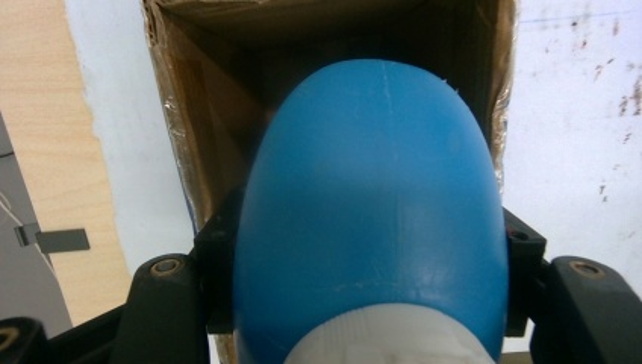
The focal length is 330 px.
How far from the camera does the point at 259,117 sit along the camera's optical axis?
9.41 inches

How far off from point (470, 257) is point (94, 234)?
342mm

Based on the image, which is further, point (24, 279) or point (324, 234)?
point (24, 279)

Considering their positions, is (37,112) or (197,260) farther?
(37,112)

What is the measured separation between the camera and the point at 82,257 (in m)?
0.312

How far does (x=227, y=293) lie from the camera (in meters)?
0.078

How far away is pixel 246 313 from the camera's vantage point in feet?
0.222

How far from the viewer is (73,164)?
28.8cm

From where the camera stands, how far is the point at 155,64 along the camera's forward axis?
97 mm

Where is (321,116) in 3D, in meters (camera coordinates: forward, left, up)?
(0.075, 0.000, 0.015)

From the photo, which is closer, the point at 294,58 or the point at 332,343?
the point at 332,343

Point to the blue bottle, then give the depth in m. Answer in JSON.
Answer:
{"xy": [371, 213], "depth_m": 0.065}

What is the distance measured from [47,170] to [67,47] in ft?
0.356

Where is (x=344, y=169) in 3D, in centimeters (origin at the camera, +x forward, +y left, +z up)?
(6.8, -0.5, 0.3)

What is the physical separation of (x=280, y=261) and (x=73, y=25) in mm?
301

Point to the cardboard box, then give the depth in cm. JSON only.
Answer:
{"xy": [182, 137], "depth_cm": 10.3}

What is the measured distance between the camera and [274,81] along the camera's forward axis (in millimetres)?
255

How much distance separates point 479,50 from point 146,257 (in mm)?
313

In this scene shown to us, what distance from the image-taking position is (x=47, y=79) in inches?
10.59
